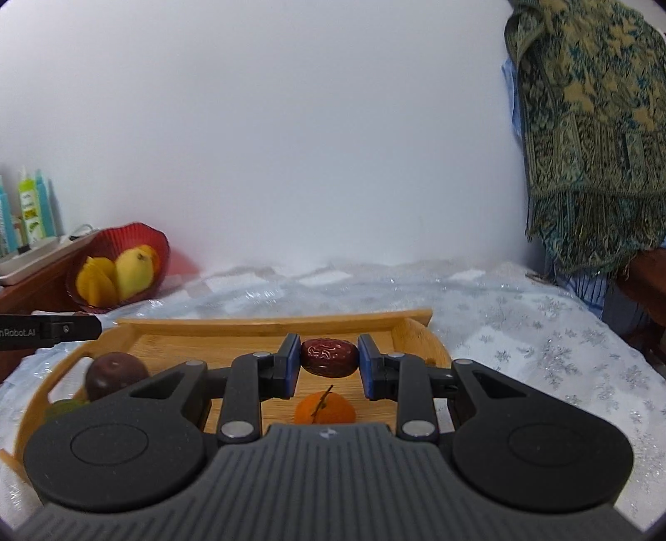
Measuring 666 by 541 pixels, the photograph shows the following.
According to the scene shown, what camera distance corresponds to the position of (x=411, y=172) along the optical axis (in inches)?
21.34

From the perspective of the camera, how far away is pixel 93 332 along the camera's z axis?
0.556 feet

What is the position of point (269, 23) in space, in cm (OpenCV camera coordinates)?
(-11.6, -45.5, 44.3)

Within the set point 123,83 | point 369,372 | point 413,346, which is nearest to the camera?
point 369,372

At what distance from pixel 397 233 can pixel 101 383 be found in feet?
1.743

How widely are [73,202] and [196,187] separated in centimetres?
39.3

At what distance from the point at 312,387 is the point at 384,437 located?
0.198 meters

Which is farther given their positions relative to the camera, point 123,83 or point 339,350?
point 123,83

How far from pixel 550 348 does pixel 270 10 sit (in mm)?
687

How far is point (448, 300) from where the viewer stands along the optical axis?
37.6 centimetres

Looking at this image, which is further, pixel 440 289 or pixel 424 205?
pixel 424 205

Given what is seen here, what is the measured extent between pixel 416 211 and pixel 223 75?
0.458 m

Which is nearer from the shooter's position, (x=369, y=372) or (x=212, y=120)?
(x=369, y=372)

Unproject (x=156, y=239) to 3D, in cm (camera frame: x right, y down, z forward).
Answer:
(-33.3, -5.0, 52.6)

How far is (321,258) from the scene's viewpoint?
2.000 feet

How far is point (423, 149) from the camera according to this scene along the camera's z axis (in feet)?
1.723

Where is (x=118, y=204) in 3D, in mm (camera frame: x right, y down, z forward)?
(-487, -141, 580)

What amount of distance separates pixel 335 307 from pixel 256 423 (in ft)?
1.073

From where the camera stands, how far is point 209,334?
1.049ft

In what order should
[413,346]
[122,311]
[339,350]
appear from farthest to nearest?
1. [122,311]
2. [413,346]
3. [339,350]

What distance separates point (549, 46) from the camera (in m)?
0.364

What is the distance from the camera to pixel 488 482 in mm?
38

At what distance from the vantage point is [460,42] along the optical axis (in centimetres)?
43.8
